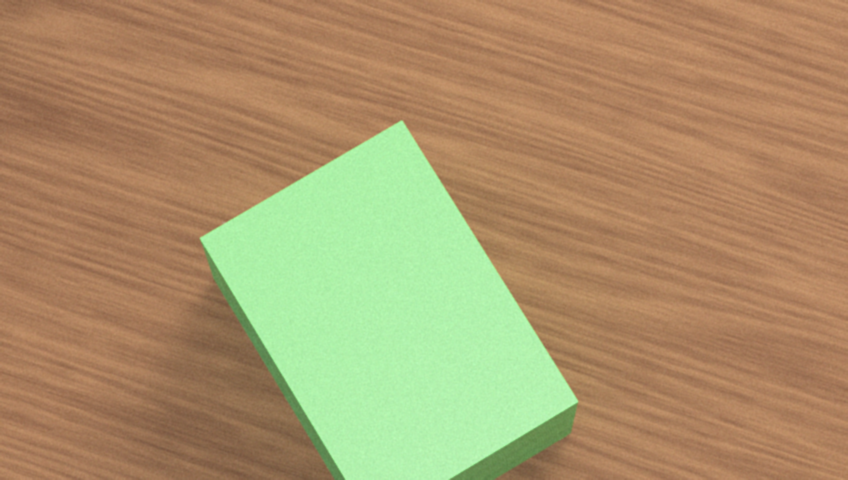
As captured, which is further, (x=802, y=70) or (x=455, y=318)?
(x=802, y=70)

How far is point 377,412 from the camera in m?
0.642

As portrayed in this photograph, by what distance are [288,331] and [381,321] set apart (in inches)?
0.80

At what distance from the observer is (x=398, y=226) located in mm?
651

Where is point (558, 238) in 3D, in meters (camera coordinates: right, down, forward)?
(0.031, 0.000, 0.691)

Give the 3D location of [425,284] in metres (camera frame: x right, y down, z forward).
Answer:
(0.000, 0.010, 0.648)

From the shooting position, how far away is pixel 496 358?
2.114ft

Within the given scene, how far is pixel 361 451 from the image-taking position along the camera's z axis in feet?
2.099

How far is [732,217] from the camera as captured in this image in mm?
692

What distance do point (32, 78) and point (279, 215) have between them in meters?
0.084

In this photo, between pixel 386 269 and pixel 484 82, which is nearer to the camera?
pixel 386 269

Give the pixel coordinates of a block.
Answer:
(389, 322)

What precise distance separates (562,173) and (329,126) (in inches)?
2.19

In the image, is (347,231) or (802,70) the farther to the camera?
(802,70)

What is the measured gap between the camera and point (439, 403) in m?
0.642

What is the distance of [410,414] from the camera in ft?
2.105

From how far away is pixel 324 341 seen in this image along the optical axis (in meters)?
0.646

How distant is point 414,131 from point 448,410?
8.3cm
